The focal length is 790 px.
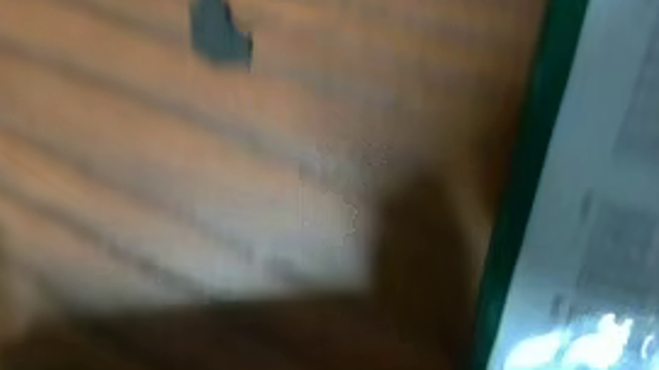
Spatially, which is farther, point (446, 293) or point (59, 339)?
point (59, 339)

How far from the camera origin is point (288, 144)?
135 mm

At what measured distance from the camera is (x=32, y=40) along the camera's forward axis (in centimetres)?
14.4

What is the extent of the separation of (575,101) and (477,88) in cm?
1.5

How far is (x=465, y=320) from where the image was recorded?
5.13 inches

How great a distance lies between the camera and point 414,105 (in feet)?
0.422

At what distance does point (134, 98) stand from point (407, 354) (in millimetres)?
66

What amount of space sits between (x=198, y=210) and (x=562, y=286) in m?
0.062

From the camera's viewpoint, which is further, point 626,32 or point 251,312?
point 251,312

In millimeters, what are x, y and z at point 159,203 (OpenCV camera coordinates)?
(-31, 3, 142)

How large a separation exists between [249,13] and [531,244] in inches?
2.31

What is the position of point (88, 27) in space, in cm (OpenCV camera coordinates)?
(-4.4, -2.9, 14.1)

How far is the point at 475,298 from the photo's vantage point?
13.0cm

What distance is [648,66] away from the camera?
0.113 m

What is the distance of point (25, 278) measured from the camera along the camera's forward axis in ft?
0.496

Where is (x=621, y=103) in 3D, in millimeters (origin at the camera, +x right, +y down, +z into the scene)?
(39, -11, 114)

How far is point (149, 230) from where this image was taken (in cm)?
14.3

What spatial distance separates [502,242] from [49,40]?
0.289 feet

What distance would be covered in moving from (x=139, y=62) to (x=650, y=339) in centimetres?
9.3

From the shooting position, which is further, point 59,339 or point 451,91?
point 59,339

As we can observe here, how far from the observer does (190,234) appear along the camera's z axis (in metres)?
0.141
